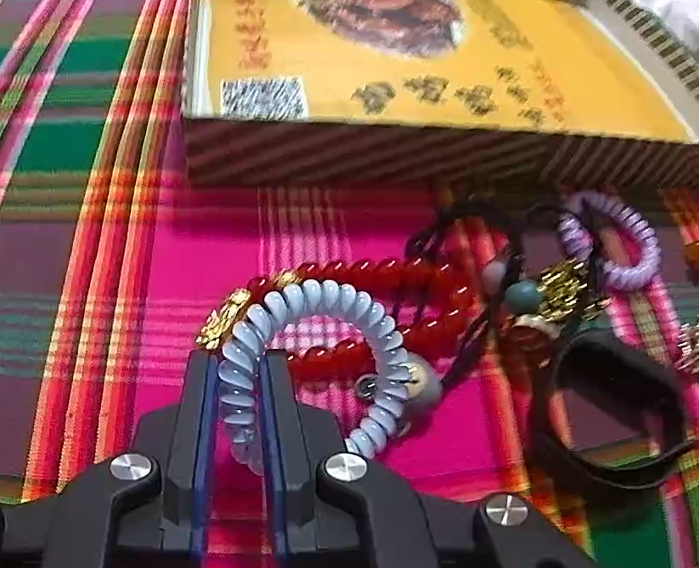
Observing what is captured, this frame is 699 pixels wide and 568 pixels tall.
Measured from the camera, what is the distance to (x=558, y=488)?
15.3 cm

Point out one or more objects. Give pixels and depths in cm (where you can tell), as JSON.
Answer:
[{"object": "striped cardboard box", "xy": [460, 162], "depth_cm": 20.6}, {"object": "pale-blue spiral coil bracelet", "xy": [354, 315]}]

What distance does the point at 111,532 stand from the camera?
64mm

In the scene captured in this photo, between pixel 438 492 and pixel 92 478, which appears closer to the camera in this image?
pixel 92 478

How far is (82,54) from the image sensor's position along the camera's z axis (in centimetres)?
23.8

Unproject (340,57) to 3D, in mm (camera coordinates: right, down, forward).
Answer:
(-2, -118, 257)

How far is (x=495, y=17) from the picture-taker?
0.319 m

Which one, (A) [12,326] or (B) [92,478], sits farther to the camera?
(A) [12,326]

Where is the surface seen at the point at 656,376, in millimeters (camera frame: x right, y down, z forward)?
(111, 35, 161)

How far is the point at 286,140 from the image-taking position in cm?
18.2

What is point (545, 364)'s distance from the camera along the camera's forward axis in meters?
0.178

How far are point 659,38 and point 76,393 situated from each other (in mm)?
415

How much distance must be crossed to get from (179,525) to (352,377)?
0.317 ft

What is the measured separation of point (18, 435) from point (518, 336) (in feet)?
0.538

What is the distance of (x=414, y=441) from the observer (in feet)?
0.511

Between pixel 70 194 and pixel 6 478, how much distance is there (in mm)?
115

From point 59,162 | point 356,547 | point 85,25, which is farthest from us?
point 85,25

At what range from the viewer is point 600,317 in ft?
0.638
